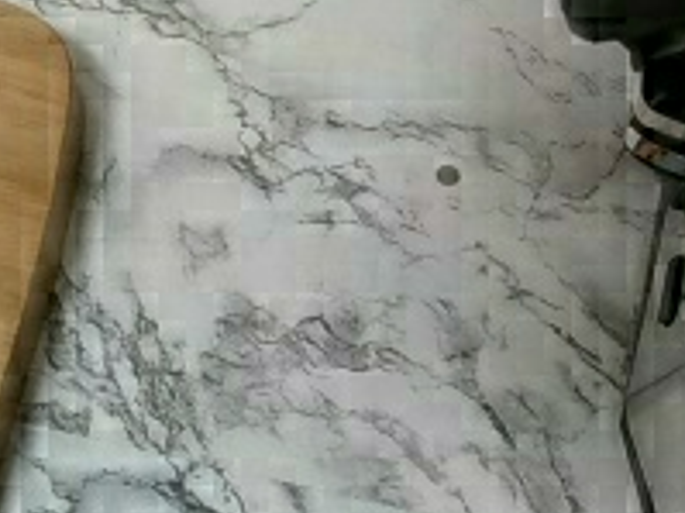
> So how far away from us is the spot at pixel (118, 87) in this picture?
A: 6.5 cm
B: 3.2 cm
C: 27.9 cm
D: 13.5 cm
C
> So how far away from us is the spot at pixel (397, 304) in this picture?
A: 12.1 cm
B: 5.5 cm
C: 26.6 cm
C
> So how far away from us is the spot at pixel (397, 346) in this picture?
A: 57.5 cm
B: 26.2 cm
B
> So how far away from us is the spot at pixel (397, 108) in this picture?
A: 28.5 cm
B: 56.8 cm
A
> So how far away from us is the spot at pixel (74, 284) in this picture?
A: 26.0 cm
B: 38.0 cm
A
